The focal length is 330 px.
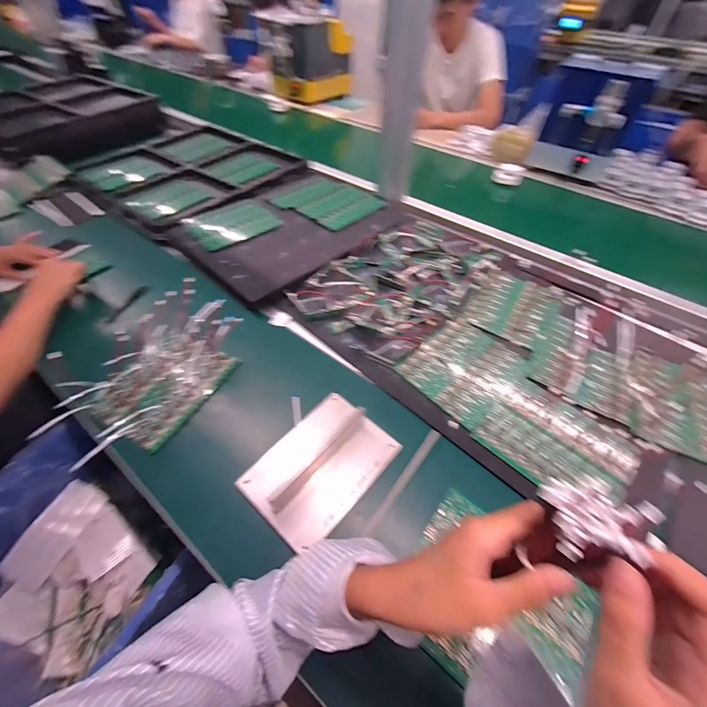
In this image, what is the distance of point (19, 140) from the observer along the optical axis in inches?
35.17

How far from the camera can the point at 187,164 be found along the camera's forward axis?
98.4 cm

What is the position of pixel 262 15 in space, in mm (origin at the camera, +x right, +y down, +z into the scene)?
(-335, -1241, 1210)

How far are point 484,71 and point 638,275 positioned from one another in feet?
3.19

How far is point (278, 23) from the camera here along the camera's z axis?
1203mm

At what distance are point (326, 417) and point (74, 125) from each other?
3.951ft

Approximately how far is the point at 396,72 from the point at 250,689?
3.262 feet

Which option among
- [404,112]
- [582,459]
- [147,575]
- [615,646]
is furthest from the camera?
[404,112]

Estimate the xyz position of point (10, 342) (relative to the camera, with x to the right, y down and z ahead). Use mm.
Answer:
(-556, -17, 534)

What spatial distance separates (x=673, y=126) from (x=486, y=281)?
38.35 inches

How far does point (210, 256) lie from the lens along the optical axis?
722 mm

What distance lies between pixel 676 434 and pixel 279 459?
0.62 meters

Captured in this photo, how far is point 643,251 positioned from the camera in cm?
105.4

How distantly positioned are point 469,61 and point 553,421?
146.1 cm

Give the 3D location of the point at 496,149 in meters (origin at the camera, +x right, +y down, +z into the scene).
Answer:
(0.485, -0.689, 1.115)

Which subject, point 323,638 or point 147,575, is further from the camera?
point 147,575

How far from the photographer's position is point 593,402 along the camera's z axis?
1.793 feet

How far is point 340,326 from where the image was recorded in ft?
2.13

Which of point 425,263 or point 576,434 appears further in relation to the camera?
point 425,263

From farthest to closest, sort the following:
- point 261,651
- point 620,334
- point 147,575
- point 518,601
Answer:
1. point 147,575
2. point 620,334
3. point 261,651
4. point 518,601

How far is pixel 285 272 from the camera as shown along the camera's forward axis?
71.3 cm

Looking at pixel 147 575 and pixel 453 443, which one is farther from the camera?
pixel 147 575

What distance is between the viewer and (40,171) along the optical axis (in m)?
0.94
